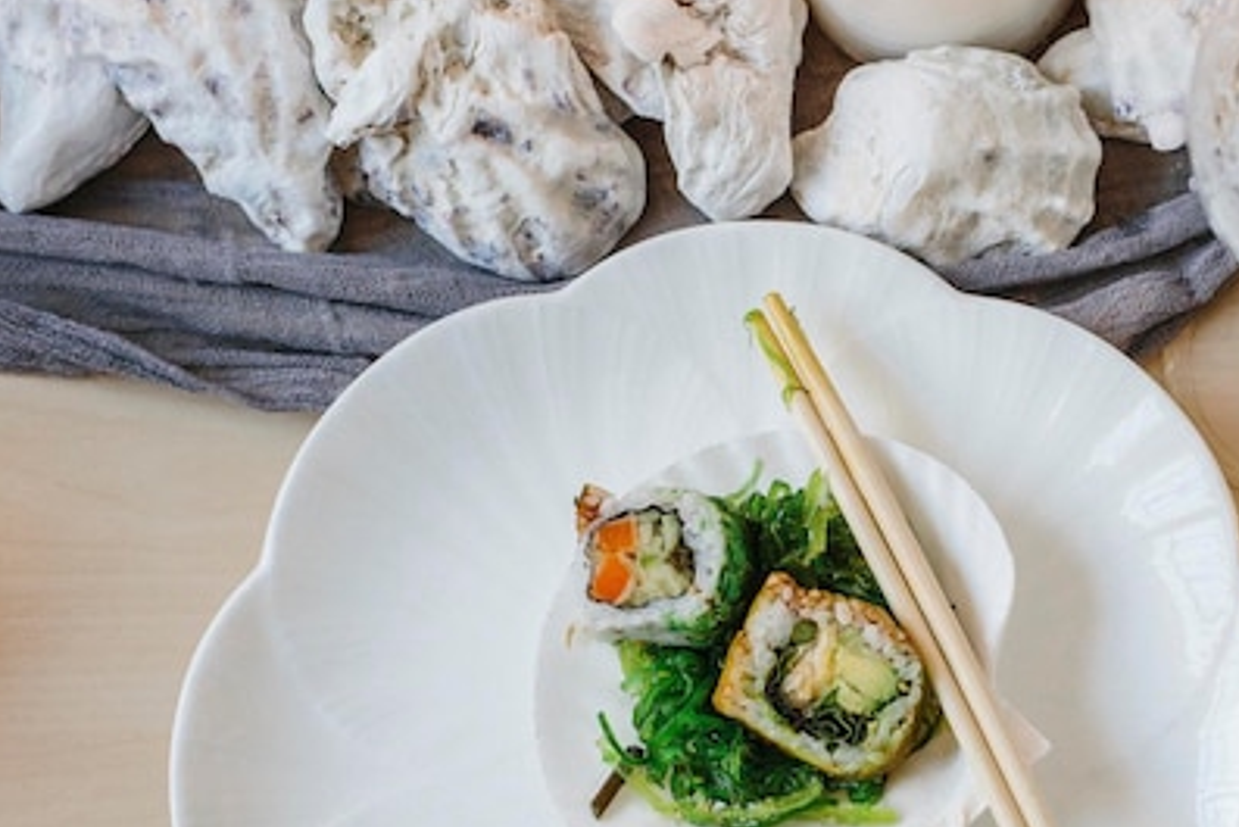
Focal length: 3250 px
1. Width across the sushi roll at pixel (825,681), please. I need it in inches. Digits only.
1.9
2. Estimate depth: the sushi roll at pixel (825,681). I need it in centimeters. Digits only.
73.5
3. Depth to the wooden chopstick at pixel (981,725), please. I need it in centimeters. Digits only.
72.6
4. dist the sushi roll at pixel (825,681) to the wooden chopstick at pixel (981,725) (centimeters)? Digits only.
3.7
